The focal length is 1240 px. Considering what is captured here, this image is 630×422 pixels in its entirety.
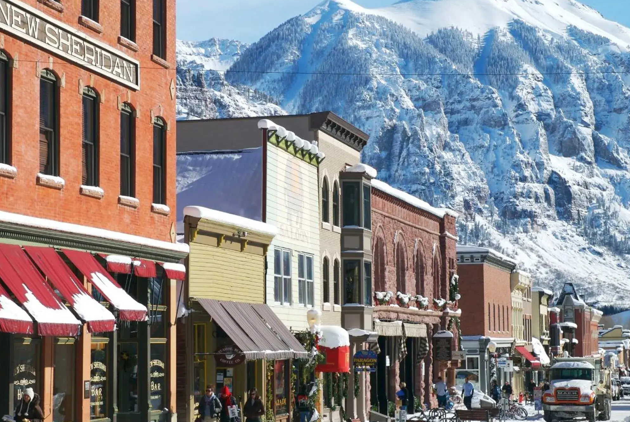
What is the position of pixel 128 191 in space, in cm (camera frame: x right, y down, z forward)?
(-451, -48, 2990)

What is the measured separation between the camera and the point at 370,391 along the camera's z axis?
54850 millimetres

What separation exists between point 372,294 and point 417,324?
963cm

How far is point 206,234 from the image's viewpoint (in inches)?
1402

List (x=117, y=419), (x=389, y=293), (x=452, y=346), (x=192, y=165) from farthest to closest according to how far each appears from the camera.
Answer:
(x=452, y=346), (x=389, y=293), (x=192, y=165), (x=117, y=419)

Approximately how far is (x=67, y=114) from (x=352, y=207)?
82.9 feet

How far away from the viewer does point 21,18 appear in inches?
961

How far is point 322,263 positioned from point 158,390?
1774 centimetres

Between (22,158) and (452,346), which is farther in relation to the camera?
(452,346)

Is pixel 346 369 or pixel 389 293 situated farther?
pixel 389 293

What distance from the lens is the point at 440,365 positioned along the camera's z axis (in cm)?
6628

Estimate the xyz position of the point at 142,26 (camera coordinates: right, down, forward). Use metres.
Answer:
(-4.25, -4.53, 30.46)

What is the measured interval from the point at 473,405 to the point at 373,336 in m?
10.8

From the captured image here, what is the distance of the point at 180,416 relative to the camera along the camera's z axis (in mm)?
34217

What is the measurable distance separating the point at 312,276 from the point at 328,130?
6198mm

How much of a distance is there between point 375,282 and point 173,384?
23684 millimetres

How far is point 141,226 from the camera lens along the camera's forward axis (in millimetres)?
30186

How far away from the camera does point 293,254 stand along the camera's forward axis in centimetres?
4440

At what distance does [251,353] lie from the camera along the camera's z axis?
112ft

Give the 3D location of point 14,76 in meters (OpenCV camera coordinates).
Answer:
(-5.88, -2.63, 24.13)

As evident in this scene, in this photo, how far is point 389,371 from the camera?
58090 mm

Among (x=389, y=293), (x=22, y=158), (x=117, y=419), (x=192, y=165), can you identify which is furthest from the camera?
(x=389, y=293)
